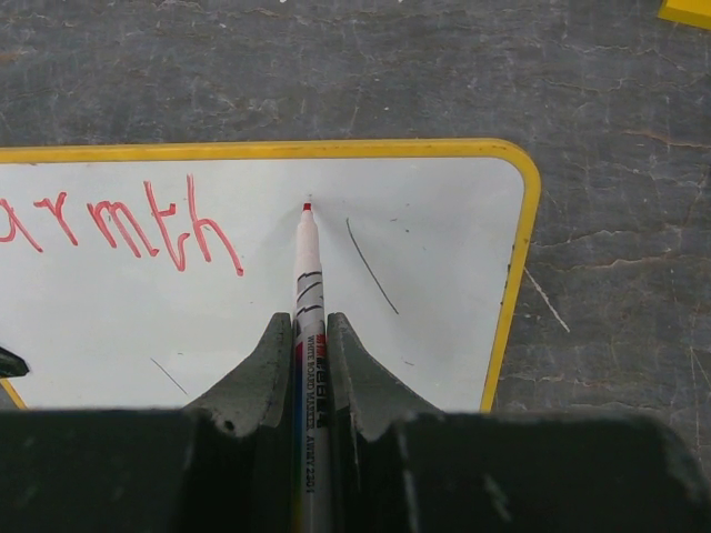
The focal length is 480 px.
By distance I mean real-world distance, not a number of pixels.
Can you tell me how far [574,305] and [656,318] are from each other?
1.99 inches

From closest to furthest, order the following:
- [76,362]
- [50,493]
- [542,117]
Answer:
[50,493] < [76,362] < [542,117]

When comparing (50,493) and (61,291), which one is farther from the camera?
(61,291)

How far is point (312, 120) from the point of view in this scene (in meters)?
0.374

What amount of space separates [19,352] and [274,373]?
0.255 m

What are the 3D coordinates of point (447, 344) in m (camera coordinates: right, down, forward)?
(0.044, 0.038, 0.235)

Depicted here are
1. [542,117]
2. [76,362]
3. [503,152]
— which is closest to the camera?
[503,152]

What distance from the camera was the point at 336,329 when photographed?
0.405ft

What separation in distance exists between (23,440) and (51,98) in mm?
467

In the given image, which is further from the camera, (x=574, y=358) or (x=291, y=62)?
(x=291, y=62)

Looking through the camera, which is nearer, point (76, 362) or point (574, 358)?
point (76, 362)

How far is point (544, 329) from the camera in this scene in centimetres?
33.2

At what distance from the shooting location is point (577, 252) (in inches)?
13.42

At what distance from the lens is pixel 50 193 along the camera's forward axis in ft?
0.653

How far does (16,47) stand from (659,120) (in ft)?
1.752

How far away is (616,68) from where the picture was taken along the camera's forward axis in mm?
366

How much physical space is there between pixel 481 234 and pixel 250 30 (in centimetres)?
30.4

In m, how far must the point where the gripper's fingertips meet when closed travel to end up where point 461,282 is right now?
0.087

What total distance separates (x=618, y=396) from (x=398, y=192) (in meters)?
0.232

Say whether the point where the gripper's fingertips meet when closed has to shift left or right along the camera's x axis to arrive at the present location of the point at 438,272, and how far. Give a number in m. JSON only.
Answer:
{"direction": "right", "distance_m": 0.048}

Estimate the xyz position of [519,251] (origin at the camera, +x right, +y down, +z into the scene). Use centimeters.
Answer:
(6.6, -0.6, 20.0)

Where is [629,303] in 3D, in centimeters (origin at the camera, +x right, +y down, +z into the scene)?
(18.1, 2.5, 33.2)

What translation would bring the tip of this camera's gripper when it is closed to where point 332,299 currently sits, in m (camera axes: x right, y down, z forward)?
(0.002, -0.003, 0.074)

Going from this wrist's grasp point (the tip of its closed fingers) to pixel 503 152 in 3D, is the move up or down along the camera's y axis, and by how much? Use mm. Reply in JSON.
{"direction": "up", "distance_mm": 59}

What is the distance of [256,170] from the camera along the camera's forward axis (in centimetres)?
18.6

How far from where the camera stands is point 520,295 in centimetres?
33.8

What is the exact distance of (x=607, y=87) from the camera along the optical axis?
1.191 feet
